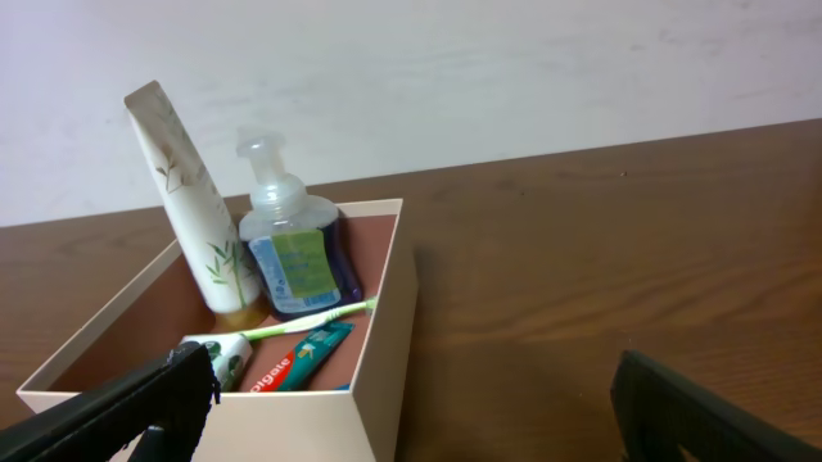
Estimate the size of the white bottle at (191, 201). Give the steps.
True size ≈ 20.1 cm
Opposite edges: (140, 89), (249, 326)
Apparent size = √((249 − 140)² + (326 − 89)²) = 261 px
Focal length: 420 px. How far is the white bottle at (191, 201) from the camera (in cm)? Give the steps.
Depth = focal length × true size ÷ apparent size = 420 × 20.1 ÷ 261 = 32.3 cm
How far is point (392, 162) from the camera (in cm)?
60.8
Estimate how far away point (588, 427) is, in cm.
24.6
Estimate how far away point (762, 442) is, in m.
0.061
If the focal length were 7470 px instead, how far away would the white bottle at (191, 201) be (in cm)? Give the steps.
Depth = focal length × true size ÷ apparent size = 7470 × 20.1 ÷ 261 = 575.3 cm
